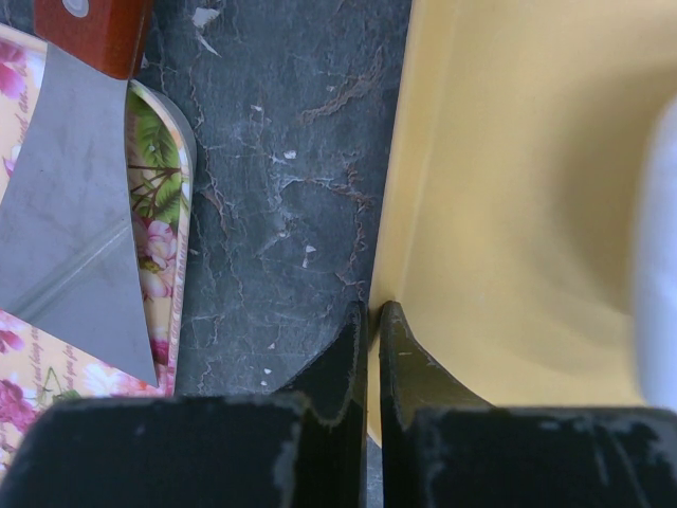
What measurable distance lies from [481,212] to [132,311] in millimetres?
127

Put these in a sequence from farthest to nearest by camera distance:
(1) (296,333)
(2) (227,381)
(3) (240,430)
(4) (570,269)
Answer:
(2) (227,381) > (1) (296,333) > (4) (570,269) > (3) (240,430)

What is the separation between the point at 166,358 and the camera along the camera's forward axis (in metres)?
0.19

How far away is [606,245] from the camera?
0.12 meters

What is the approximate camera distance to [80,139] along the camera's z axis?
0.442 ft

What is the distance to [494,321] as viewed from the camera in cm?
14.1

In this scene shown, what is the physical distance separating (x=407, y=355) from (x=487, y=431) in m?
0.07

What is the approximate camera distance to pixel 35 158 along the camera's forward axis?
0.14 meters

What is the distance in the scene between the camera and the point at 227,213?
153 millimetres

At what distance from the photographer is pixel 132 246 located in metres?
0.15

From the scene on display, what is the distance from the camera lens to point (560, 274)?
5.03 inches

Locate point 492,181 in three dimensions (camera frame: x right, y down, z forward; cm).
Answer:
(4.2, -2.0, 12.1)

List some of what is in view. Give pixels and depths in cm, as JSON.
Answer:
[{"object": "metal scraper", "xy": [63, 213], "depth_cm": 15.3}]

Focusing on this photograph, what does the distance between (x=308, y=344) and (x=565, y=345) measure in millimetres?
89

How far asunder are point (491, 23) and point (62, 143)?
4.76 inches

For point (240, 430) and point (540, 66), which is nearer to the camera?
point (240, 430)

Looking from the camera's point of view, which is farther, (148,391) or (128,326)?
(148,391)

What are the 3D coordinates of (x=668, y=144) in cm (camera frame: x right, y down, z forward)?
(7.4, -2.5, 9.5)
